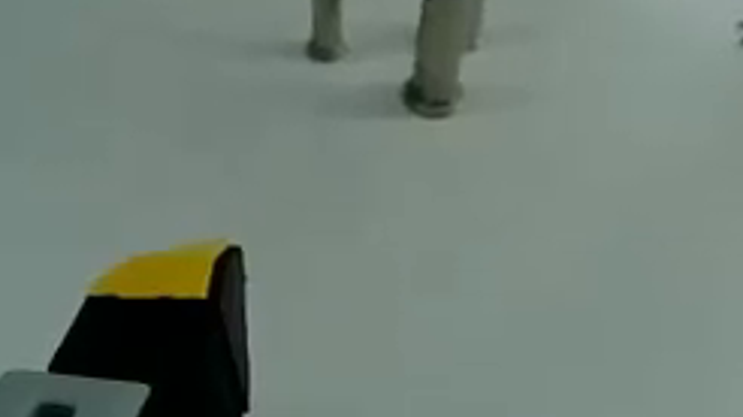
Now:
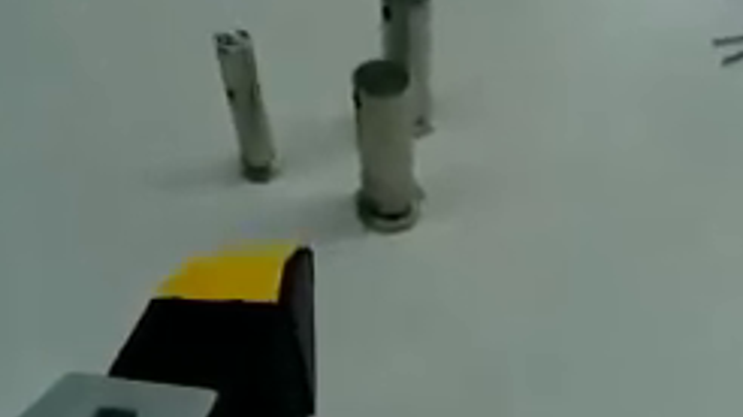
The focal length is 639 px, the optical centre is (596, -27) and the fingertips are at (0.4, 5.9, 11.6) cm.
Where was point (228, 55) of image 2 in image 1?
out of view
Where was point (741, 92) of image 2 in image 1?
out of view
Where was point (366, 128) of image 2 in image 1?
[430, 22]
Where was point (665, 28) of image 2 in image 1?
[700, 11]
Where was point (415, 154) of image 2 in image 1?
[461, 64]
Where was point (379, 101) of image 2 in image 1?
out of view
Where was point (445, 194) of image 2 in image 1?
[483, 101]
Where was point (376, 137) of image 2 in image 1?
[436, 31]
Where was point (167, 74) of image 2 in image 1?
out of view
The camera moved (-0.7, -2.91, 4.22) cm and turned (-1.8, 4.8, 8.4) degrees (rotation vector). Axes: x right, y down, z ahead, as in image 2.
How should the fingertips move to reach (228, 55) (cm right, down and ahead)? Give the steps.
In image 1: out of view, so can't triangulate
Depth by eye ≈ 18.7 cm
Right of the camera ≈ -12.3 cm
Down from the camera ≈ 2.8 cm
Offset = (right, down, depth) - fingertips = (-12.3, 2.8, 18.7) - (0.4, 5.9, 11.6) = (-12.7, -3.1, 7.1) cm
Between the fingers? no
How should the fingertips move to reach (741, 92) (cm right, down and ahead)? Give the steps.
In image 1: out of view, so can't triangulate
Depth by eye ≈ 32.2 cm
Right of the camera ≈ 7.5 cm
Down from the camera ≈ 6.2 cm
Offset = (right, down, depth) - fingertips = (7.5, 6.2, 32.2) - (0.4, 5.9, 11.6) = (7.1, 0.3, 20.6) cm
Between the fingers? no
